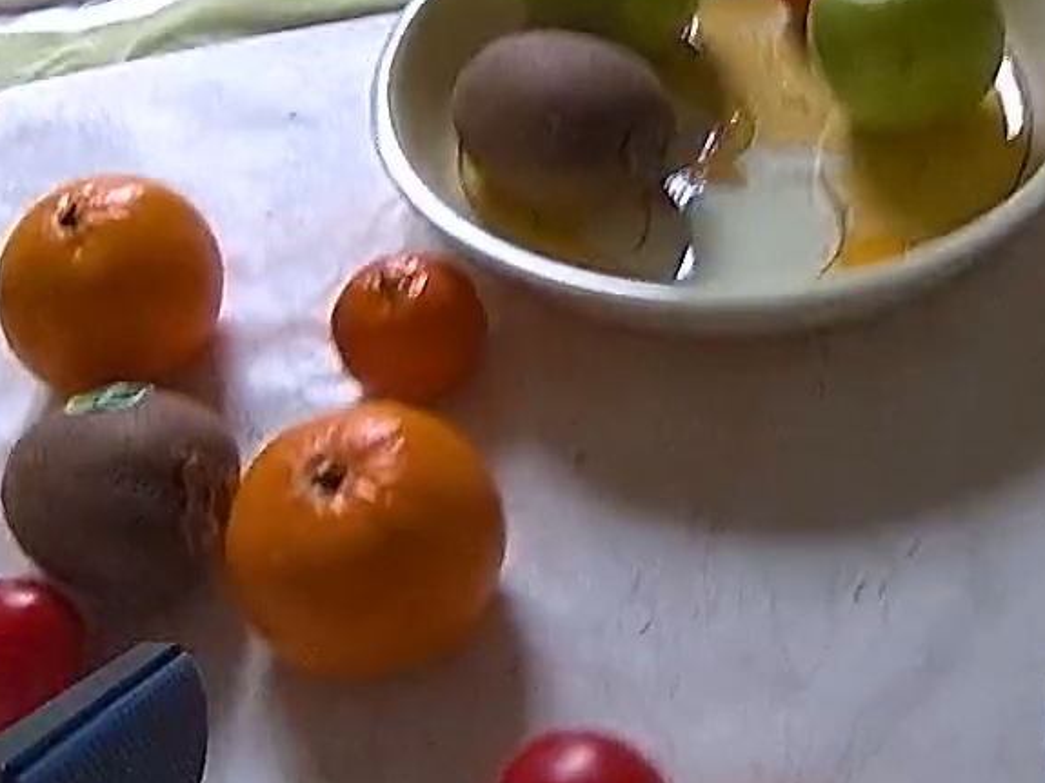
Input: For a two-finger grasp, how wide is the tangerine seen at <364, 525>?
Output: Around 0.059m, I'd say.
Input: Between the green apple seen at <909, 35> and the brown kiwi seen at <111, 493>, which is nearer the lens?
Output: the brown kiwi
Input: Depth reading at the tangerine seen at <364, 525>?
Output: It's about 0.261m away.
